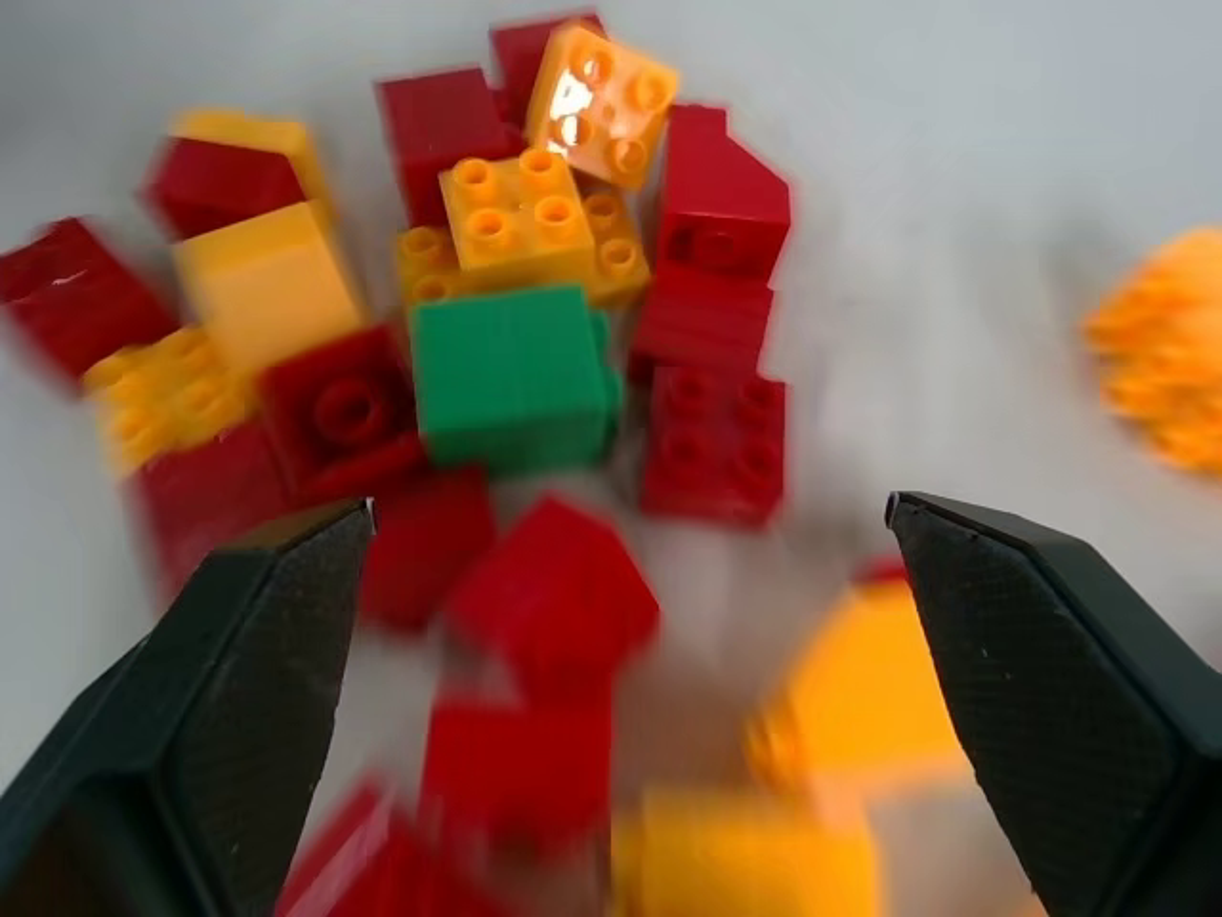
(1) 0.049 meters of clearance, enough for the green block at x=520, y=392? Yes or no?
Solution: Yes
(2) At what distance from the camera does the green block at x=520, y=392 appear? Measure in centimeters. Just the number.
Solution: 14.4
